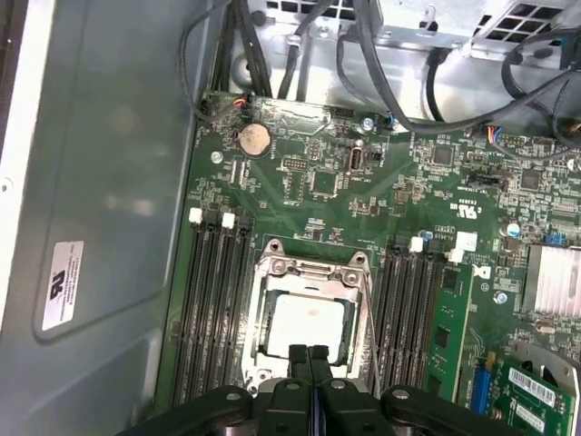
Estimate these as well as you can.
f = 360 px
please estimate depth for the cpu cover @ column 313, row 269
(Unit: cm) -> 22.7 cm
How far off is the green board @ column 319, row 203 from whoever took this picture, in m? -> 0.235 m
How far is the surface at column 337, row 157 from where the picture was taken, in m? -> 0.235 m
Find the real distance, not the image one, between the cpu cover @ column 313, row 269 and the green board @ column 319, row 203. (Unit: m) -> 0.042 m
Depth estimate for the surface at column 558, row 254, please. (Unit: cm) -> 22.2 cm
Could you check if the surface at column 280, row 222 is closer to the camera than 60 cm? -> yes
